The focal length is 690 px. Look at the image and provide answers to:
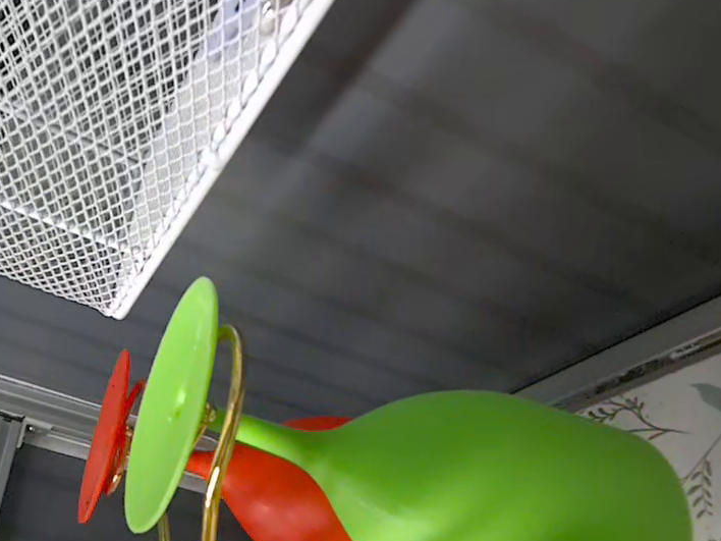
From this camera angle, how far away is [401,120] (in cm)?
38.4

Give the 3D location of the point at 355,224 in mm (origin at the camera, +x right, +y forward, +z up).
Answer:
(-7, 451, 25)

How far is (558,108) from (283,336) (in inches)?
10.63

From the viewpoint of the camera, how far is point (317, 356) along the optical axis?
586mm

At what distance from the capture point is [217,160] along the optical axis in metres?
0.209

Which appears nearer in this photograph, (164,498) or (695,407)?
(164,498)

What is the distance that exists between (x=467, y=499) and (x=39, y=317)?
1.492 feet

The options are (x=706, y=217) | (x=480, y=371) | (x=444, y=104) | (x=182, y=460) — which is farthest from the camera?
(x=480, y=371)

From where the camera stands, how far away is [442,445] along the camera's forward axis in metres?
0.218

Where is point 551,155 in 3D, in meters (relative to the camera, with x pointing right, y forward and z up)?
(0.096, 0.408, 0.054)

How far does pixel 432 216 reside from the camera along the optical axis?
0.445 m

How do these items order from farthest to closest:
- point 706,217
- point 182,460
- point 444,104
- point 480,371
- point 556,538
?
point 480,371, point 706,217, point 444,104, point 556,538, point 182,460

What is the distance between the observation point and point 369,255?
1.564 ft

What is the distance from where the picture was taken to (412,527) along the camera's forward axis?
0.211 meters

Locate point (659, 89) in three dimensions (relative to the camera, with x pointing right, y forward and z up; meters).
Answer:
(0.134, 0.375, 0.076)

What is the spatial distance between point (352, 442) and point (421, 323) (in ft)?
1.071

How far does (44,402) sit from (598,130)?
0.544 m

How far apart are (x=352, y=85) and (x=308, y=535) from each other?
20.9 centimetres

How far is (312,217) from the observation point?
17.58 inches

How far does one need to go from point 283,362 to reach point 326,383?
0.052 metres

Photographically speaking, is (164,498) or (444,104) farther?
(444,104)

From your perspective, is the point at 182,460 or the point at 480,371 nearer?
the point at 182,460

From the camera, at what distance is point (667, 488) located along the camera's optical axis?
0.794ft
